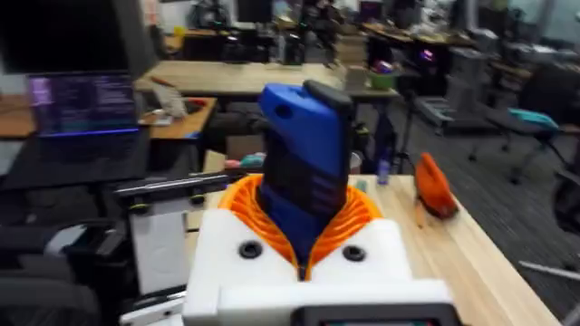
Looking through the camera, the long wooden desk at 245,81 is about 2.38m away.
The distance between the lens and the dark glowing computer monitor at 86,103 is 1.08m.
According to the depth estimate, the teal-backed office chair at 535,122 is 2.16m from the camera.
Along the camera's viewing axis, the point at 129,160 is 1.02m out.
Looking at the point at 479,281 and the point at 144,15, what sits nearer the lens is the point at 479,281.
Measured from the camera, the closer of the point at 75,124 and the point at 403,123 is the point at 75,124.
